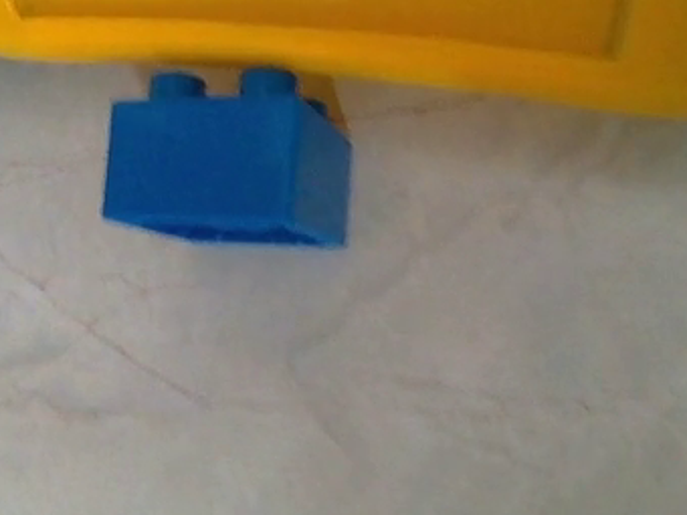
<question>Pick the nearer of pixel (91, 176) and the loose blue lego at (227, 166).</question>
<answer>Going with the loose blue lego at (227, 166).</answer>
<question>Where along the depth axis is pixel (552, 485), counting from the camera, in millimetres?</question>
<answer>Roughly 130 millimetres from the viewpoint.</answer>
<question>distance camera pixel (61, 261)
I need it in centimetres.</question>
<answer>15.9 centimetres, roughly.</answer>
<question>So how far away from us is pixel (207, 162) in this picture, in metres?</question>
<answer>I'd estimate 0.118 metres.</answer>
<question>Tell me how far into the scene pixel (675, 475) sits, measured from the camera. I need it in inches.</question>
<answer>Maybe 4.9 inches.</answer>
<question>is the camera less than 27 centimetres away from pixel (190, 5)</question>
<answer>yes</answer>
